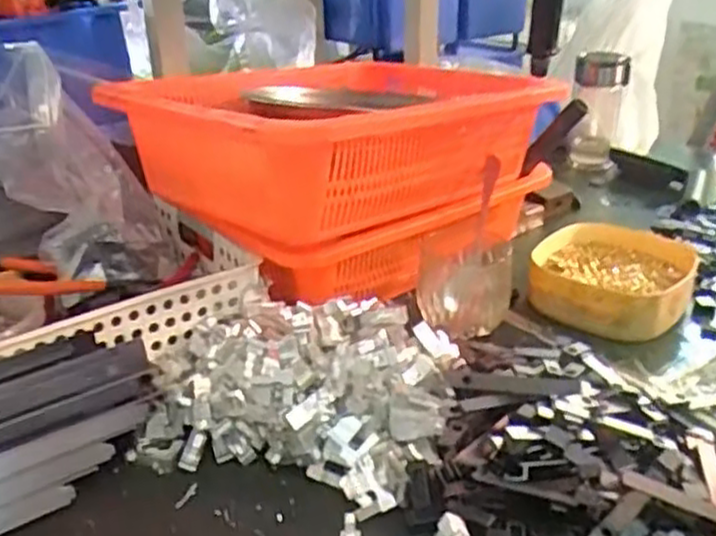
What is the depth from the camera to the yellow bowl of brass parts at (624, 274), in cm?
74.4
